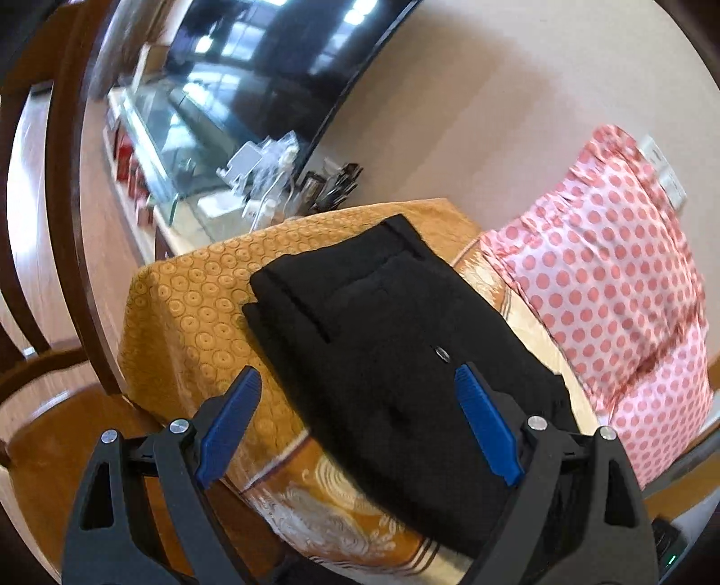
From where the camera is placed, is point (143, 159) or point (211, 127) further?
point (211, 127)

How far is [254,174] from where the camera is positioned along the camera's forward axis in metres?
0.54

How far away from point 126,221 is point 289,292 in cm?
108.7

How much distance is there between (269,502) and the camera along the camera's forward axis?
0.12 metres

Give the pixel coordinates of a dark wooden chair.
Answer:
(59, 252)

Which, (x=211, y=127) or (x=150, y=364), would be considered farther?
(x=211, y=127)

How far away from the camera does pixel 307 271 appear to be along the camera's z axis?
0.16 metres

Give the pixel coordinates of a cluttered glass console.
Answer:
[189, 149]

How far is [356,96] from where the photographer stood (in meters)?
0.62

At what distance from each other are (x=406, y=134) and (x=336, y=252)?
1.880 feet

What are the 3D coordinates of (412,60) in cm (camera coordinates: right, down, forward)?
(13.6, -59.4, 51.1)

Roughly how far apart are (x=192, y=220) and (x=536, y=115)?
817mm

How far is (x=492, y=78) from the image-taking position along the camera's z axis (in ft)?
1.45

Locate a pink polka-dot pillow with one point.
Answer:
[617, 288]

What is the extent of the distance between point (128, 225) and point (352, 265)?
105.8 cm

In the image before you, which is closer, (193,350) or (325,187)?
(193,350)

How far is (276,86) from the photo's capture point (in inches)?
21.73

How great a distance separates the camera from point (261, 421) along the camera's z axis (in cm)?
11.4

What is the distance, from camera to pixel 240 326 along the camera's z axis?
13.8cm

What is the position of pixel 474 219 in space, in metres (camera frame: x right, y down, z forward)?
(0.270, -0.174, 0.595)
